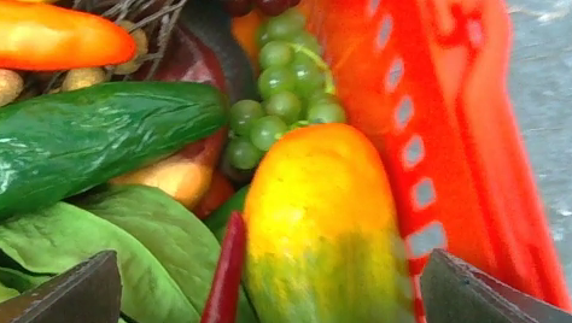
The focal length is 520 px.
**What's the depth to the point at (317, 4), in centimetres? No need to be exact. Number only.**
29

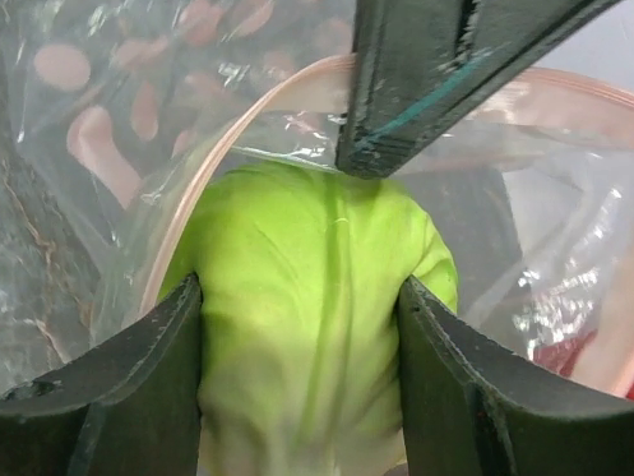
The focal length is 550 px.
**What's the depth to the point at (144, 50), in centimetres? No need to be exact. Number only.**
42

